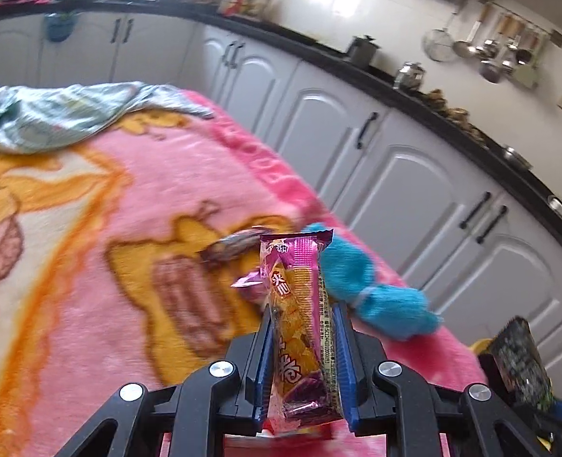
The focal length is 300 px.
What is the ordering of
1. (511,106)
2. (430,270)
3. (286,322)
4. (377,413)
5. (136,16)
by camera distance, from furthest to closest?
(136,16) > (511,106) > (430,270) > (286,322) > (377,413)

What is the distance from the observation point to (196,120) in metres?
0.480

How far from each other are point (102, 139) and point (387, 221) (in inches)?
30.36

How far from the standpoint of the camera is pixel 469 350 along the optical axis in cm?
28.9

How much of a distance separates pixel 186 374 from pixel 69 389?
85mm

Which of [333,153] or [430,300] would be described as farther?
[333,153]

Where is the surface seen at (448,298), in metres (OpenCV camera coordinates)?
(0.490, 0.200, 0.750)

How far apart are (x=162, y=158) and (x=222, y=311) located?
23.4 cm

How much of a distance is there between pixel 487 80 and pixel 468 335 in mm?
1040

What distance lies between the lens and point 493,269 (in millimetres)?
640

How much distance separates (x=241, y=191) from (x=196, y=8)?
1710 mm

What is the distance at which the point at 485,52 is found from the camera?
874 mm

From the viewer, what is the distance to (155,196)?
301mm

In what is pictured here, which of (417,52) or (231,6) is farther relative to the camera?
(231,6)

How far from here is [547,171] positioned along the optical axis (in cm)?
82.4

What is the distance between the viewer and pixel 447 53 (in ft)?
3.269

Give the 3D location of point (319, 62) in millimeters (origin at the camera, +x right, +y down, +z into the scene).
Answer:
(119, -559, 876)

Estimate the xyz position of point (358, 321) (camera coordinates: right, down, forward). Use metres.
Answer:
(0.075, 0.090, 0.272)

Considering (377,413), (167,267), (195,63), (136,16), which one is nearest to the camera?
(377,413)

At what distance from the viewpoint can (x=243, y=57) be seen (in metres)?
1.127

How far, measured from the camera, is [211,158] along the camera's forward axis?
16.04 inches

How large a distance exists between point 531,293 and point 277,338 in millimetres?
819
